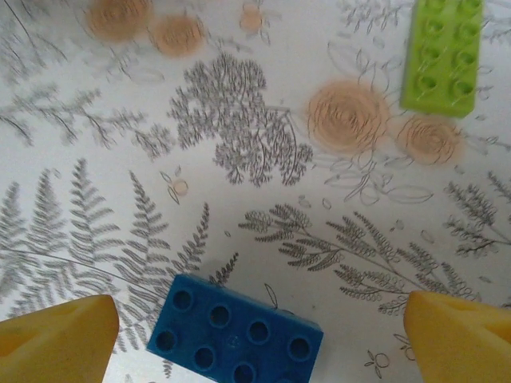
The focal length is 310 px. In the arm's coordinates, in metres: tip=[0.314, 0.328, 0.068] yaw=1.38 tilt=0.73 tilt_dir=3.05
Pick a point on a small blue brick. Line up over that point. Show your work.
Small blue brick: pixel (215, 331)
Spot straight below the gripper: (268, 303)
Offset right in the image: about -0.020 m
Offset up in the image: about -0.010 m
Image right, in the arm's axes = (cos(yaw), sin(yaw)) = (cos(1.38), sin(1.38)) = (0.190, 0.982)
Image up, in the arm's axes = (-sin(yaw), cos(yaw)) = (-0.982, 0.190)
Move = offset right * image right + offset up * image up = -0.020 * (0.190, 0.982) + (-0.010) * (-0.982, 0.190) = (0.006, -0.022) m
Goal = tip + move = (0.314, 0.328) + (0.006, -0.022) = (0.320, 0.306) m
Length of the move = sqrt(0.006^2 + (-0.022)^2) = 0.023 m
Lined up to begin with (within 0.02 m)? 0.023 >= 0.02, so no
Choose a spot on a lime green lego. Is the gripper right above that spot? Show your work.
Lime green lego: pixel (442, 60)
Spot straight below the gripper: (268, 303)
Offset right in the image: about 0.088 m
Offset up in the image: about 0.110 m
Image right, in the arm's axes = (cos(yaw), sin(yaw)) = (cos(1.38), sin(1.38)) = (0.190, 0.982)
Image up, in the arm's axes = (-sin(yaw), cos(yaw)) = (-0.982, 0.190)
Move = offset right * image right + offset up * image up = 0.088 * (0.190, 0.982) + 0.110 * (-0.982, 0.190) = (-0.091, 0.107) m
Goal = tip + move = (0.314, 0.328) + (-0.091, 0.107) = (0.223, 0.435) m
Length of the move = sqrt((-0.091)^2 + 0.107^2) = 0.140 m
Lined up (within 0.02 m)? 0.140 >= 0.02, so no
